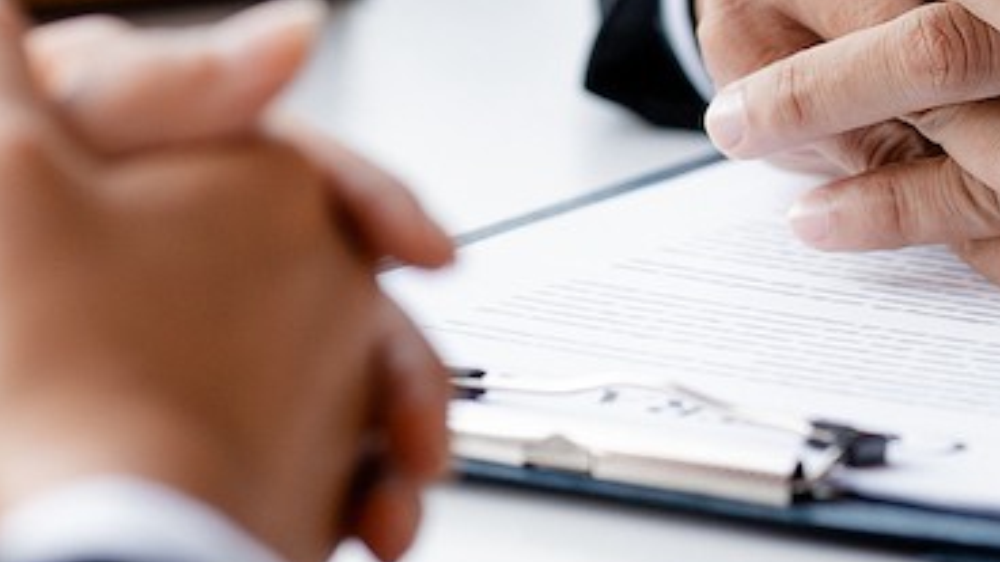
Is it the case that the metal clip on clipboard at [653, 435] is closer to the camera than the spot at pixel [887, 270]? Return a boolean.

true

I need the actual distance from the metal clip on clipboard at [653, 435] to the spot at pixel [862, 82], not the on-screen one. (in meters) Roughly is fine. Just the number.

0.14

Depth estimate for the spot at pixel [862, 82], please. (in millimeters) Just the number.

878

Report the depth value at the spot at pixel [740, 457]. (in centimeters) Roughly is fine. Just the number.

74

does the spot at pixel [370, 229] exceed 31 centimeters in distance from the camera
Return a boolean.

true

